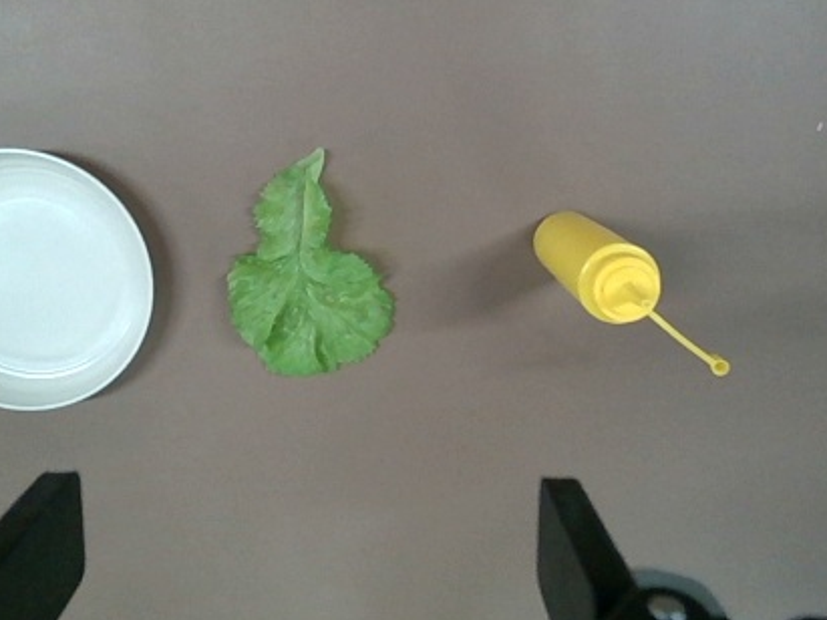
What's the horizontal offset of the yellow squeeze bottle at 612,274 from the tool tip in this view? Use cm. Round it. right: 15 centimetres
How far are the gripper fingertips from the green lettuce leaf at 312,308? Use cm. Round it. 42 centimetres
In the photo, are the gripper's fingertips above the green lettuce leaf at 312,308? no
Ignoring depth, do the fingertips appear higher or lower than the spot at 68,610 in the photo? higher
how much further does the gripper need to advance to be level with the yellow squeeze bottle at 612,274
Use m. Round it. 0.27 metres
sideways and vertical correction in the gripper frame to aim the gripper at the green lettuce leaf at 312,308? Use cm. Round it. left: 3 centimetres / down: 6 centimetres
